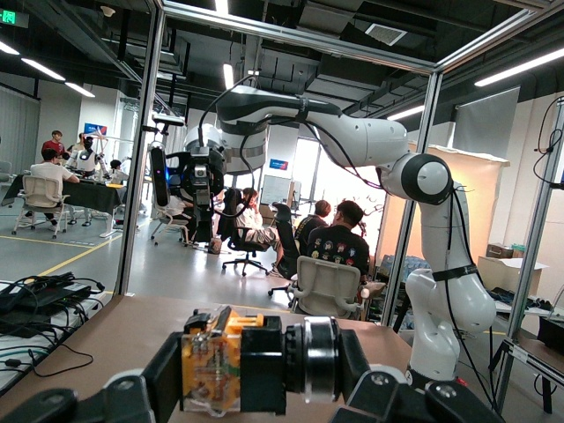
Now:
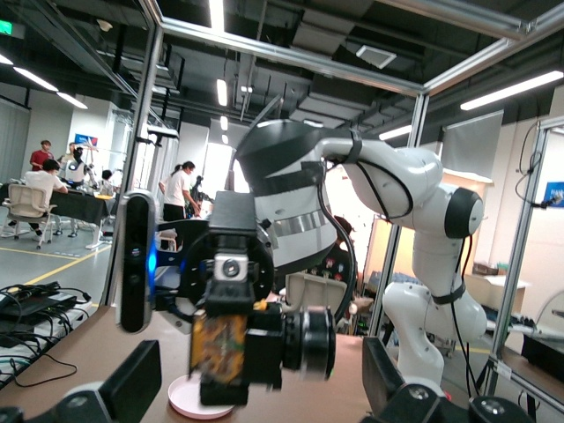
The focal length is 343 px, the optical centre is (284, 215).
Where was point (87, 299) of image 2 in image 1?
[101, 288]
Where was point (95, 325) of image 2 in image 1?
[110, 315]
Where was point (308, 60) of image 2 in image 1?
[316, 40]
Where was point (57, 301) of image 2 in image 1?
[72, 292]
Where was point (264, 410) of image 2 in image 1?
hidden
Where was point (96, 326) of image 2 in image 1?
[111, 315]
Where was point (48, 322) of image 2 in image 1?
[64, 313]
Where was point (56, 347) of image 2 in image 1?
[73, 337]
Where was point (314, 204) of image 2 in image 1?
moved
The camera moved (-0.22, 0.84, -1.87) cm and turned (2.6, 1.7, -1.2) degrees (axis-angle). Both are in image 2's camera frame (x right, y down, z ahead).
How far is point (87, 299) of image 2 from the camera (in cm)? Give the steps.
Same point in image 1: (101, 288)
Lens distortion: small
Corrected for the turn = (101, 288) rotated by (-2.6, -1.7, 1.2) degrees = (84, 302)
Disparity in x = 84 − 87 = -3 px, too small to triangulate
Depth by eye ≈ 131.7 cm
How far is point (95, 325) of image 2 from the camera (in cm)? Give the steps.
Same point in image 1: (110, 315)
Lens distortion: small
Corrected for the turn = (110, 315) rotated by (-2.6, -1.7, 1.2) degrees = (92, 330)
Disparity in y = 330 − 325 = 5 px, too small to triangulate
Depth by eye ≈ 119.6 cm
